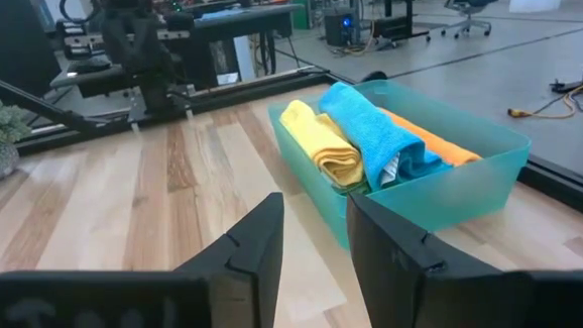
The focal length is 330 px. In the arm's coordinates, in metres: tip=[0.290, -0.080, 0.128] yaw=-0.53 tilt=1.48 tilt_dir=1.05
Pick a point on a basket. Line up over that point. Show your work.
Basket: pixel (454, 192)
Spot straight below the gripper: below the picture
Offset right in the picture ≈ 0.122 m
Offset up in the picture ≈ 0.139 m
Picture right, in the arm's axes = (cos(yaw), sin(yaw)) = (cos(-0.53), sin(-0.53)) = (0.863, -0.506)
Picture up, in the arm's axes = (-sin(yaw), cos(yaw)) = (0.506, 0.863)
Move = offset right × picture right + offset up × picture up = 0.122 × (0.863, -0.506) + 0.139 × (0.506, 0.863) = (0.176, 0.058) m
New position = tip + move = (0.290, -0.080) + (0.176, 0.058) = (0.466, -0.022) m
Distance to move = √(0.176² + 0.058²) = 0.185 m
Lined up to begin with (within 0.02 m)? 0.185 ≥ 0.02, so no
